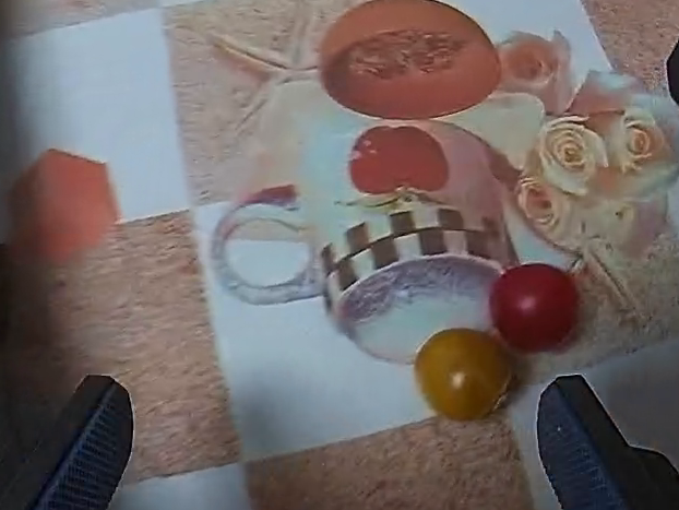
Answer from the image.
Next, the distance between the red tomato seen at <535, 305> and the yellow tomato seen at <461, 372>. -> 2.5 centimetres.
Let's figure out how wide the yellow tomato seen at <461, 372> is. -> 2.3 centimetres.
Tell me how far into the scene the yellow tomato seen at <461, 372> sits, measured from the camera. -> 14.4 centimetres.
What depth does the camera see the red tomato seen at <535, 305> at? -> 15.2 centimetres.
